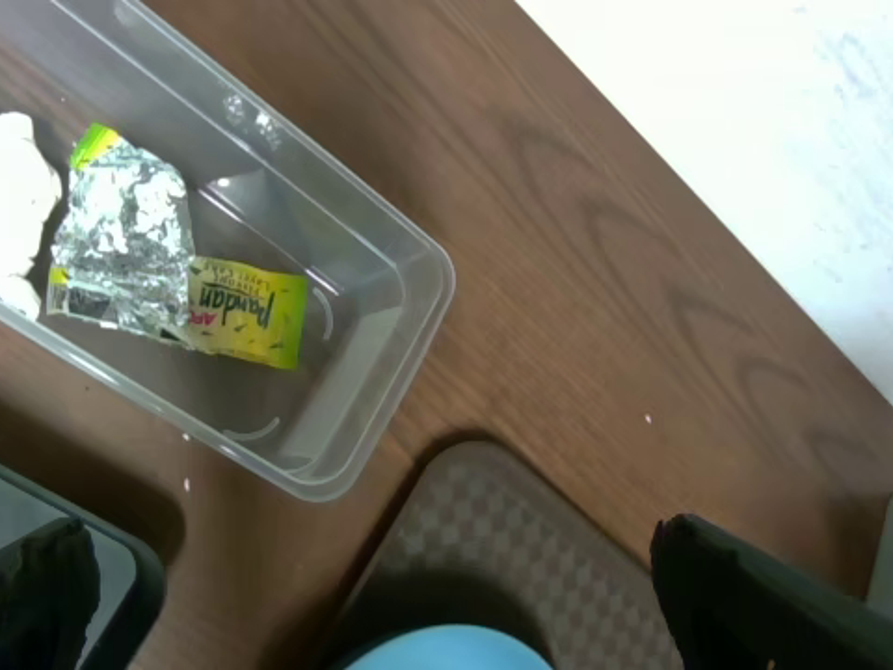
Q1. Would swinging the camera right bring the silver wrapper closer to the middle of the image?
A1. no

Q2. Which edge of the photo, right or left, is the silver wrapper nearer to?
A2. left

